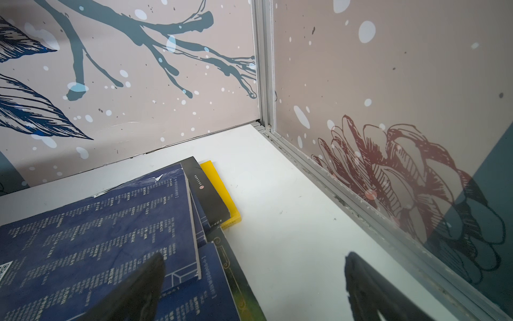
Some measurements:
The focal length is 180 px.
### For alignment with the yellow book located at (x=220, y=184), would you move the gripper left or right?
A) right
B) left
B

### is the navy book located at (x=70, y=251) left of the jaws
A) Yes
B) No
A

### Depth to the yellow book located at (x=220, y=184), please.
A) 15.2 cm
B) 29.7 cm
C) 57.9 cm
D) 7.8 cm
B

### Along the direction of approach, how far does the navy book located at (x=70, y=251) lie ahead of the tips?
A) 4.6 cm
B) 9.6 cm
A

